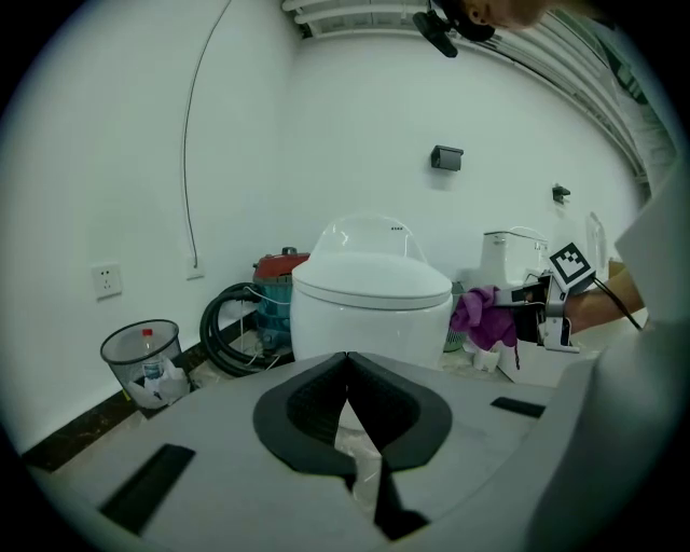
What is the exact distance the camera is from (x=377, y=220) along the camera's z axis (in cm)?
67.0

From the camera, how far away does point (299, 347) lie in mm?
285

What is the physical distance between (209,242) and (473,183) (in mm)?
1525

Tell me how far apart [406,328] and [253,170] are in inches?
42.81

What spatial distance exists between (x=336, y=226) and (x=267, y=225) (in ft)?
1.999

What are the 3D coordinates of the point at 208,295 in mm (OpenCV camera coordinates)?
(-614, 99, 608)

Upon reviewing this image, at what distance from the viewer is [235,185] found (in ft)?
2.249

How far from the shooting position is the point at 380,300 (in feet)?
0.687

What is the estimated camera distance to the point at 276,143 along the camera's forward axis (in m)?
0.936

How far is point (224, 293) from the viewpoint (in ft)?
2.092

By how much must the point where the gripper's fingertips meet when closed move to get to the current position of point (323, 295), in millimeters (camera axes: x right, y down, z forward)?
(-38, -22, 123)

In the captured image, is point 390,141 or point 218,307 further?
point 390,141

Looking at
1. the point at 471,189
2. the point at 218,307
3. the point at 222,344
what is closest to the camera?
the point at 222,344

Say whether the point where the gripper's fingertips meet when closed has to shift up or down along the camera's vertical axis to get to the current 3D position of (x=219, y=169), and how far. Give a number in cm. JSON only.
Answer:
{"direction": "up", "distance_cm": 53.6}

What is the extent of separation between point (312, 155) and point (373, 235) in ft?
2.543

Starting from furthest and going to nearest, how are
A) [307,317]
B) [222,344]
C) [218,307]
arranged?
[218,307]
[222,344]
[307,317]

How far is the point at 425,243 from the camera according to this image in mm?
942

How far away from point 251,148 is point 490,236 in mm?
1387

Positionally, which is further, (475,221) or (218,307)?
(475,221)

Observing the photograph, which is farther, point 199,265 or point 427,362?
point 199,265

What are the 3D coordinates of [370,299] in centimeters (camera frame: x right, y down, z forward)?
(3.4, 3.3, 21.1)

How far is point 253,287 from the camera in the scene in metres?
0.697

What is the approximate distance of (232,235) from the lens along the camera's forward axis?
724mm

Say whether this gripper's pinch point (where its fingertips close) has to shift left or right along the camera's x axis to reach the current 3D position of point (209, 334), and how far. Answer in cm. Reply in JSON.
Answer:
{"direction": "left", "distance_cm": 56.2}

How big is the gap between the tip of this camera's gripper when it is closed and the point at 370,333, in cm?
11.7

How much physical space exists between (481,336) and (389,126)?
1.240m

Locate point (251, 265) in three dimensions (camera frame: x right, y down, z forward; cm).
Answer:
(-55.5, -5.1, 89.7)
